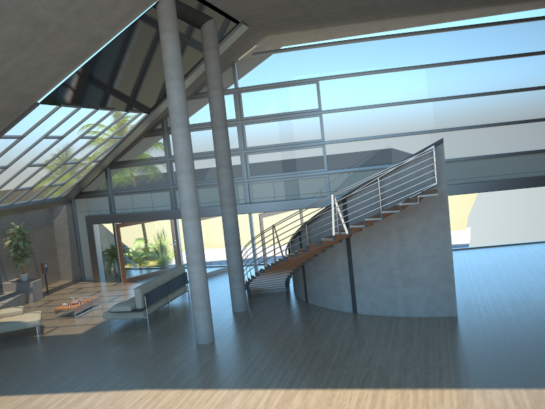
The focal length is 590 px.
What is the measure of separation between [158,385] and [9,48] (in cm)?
619

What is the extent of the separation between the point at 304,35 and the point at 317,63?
3.89 feet

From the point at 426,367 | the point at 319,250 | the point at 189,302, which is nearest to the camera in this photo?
the point at 426,367

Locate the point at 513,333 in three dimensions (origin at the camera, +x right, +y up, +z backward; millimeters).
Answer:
(4355, -2338, -10685)

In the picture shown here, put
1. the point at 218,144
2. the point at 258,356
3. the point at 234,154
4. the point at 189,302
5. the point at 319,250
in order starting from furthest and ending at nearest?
1. the point at 234,154
2. the point at 189,302
3. the point at 218,144
4. the point at 319,250
5. the point at 258,356

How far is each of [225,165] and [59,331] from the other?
5.61 meters

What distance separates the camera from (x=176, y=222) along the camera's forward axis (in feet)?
62.1

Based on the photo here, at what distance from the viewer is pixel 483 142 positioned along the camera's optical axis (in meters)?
17.0

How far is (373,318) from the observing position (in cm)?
1252

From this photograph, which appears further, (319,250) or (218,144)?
(218,144)

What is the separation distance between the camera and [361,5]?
14.8 meters

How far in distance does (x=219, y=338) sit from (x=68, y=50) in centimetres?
640

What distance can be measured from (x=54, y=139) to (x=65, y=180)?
3835mm

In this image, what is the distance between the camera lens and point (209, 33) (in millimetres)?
13767

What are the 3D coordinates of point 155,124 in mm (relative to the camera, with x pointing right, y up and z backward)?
(-3679, 2531, -18757)

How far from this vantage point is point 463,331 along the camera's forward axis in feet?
36.4

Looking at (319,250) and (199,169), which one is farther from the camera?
(199,169)

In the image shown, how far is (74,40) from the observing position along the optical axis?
36.2 feet

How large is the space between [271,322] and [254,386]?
354cm

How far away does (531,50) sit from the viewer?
16.7m

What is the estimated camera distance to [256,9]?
14035 mm

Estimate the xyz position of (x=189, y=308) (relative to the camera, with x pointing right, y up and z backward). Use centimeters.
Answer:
(-213, -265, -1520)

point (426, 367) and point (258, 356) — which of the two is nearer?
point (426, 367)
